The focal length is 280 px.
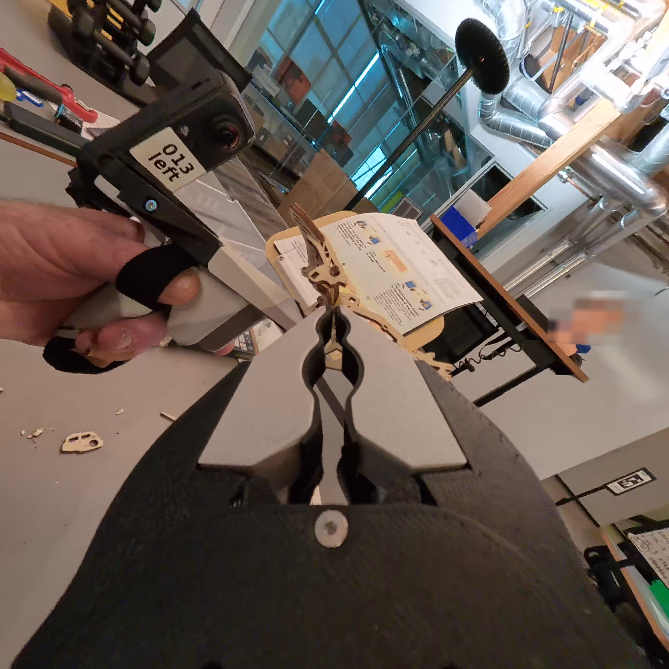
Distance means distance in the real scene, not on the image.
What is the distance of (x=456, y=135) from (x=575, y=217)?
2.017 meters

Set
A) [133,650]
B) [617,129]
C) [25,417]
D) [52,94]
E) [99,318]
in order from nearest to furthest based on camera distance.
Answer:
[133,650] → [99,318] → [25,417] → [52,94] → [617,129]

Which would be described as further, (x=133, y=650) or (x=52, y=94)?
(x=52, y=94)

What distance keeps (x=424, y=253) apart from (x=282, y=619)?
692mm

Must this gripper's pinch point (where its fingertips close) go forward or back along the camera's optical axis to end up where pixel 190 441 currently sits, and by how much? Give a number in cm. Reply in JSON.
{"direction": "back", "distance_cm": 8.4}

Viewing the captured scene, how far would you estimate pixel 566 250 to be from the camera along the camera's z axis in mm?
3717

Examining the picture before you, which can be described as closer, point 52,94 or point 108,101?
point 52,94

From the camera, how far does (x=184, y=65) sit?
137.1 cm

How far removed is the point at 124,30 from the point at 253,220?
2143 mm

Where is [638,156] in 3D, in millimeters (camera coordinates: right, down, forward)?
(2420, -1413, 2234)

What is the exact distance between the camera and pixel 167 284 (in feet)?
0.474

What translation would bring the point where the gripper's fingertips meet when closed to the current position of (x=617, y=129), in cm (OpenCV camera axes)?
(251.5, -180.4, 234.1)

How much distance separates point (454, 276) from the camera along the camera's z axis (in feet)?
2.189

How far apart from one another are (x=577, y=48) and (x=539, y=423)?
4241 millimetres

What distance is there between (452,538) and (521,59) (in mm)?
4274

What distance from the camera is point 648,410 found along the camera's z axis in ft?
11.333

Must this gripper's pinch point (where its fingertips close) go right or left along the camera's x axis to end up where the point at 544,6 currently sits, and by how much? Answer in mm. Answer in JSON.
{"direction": "right", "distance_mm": 1908}

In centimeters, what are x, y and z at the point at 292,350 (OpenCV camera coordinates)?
(-1.5, 0.6, 9.9)

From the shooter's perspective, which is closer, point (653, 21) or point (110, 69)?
point (110, 69)

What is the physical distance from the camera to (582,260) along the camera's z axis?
3.527 metres

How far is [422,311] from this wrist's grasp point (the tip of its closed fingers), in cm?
41.3

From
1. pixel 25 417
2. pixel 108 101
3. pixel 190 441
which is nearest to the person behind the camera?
pixel 190 441

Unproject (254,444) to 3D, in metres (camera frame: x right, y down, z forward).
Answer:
(-0.019, 0.027, 0.068)

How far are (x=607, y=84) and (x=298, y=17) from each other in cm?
462.8

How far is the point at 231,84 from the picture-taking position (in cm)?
18.1

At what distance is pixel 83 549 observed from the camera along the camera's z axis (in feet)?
0.811

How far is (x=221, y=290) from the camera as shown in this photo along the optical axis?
0.152m
